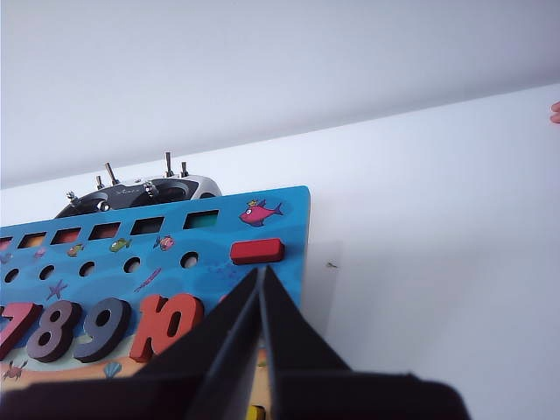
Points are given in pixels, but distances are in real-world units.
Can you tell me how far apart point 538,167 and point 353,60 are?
0.27m

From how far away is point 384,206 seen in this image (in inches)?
14.18

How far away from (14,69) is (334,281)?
582 mm

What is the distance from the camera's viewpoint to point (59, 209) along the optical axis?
1.861 ft

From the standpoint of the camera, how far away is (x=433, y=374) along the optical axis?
0.702ft

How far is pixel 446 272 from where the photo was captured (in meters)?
0.27

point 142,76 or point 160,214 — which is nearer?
point 160,214

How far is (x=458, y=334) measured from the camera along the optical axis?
0.756 feet

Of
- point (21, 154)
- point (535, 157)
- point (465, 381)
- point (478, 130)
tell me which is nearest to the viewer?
point (465, 381)

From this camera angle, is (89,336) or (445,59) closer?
(89,336)

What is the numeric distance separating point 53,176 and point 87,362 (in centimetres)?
57.8

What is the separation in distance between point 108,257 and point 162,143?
384 millimetres

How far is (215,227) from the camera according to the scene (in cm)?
27.7

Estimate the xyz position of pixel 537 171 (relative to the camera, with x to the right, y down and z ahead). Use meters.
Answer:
(0.219, -0.033, 0.346)

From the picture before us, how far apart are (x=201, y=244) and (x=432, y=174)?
0.776 ft

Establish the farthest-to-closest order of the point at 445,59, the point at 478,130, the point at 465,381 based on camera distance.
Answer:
the point at 445,59
the point at 478,130
the point at 465,381

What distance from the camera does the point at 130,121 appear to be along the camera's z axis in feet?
2.03

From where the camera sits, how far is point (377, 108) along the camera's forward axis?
0.56m

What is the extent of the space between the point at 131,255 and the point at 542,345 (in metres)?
0.26

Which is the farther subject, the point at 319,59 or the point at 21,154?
the point at 21,154

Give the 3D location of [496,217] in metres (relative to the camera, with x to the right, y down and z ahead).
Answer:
(0.163, 0.007, 0.309)

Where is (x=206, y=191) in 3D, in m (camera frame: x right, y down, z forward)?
(-0.071, -0.016, 0.356)

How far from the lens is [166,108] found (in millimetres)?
598
